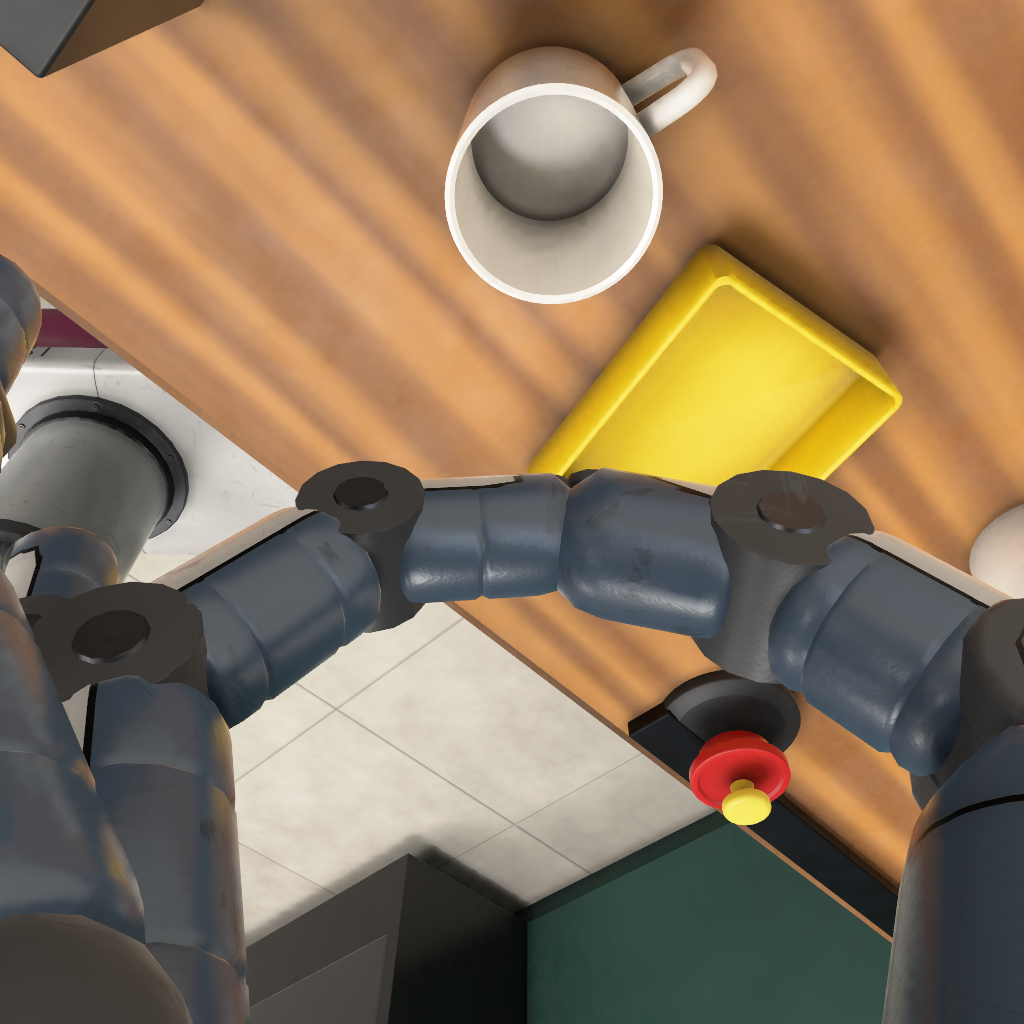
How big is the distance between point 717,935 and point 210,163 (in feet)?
6.600

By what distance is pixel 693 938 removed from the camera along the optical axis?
6.733ft

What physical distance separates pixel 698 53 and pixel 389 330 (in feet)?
0.724

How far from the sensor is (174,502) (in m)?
1.040

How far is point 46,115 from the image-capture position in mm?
450

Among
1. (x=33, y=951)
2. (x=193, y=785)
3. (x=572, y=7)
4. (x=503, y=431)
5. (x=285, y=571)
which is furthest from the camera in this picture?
(x=503, y=431)

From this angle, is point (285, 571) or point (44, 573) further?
point (44, 573)

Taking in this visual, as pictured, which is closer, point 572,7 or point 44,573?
point 44,573

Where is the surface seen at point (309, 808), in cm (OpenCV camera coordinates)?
(-51.9, 75.9, 230.5)

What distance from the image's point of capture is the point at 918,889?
0.248 ft

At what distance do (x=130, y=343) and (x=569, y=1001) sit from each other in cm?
214.1

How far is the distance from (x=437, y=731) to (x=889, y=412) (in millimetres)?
1774

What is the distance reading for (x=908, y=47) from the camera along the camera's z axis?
16.78 inches

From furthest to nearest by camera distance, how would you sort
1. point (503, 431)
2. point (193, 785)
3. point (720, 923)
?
point (720, 923), point (503, 431), point (193, 785)

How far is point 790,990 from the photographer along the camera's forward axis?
5.959 ft

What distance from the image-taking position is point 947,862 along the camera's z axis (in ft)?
0.244

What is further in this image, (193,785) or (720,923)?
(720,923)

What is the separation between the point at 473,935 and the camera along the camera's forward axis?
2279mm

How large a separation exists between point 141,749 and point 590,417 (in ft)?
1.448

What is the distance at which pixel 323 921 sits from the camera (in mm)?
2359

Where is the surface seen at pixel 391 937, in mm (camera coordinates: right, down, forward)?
(-283, 999, 2114)

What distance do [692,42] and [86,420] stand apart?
2.528 feet

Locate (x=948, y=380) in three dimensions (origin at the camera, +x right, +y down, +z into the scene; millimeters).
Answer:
(256, -77, 529)
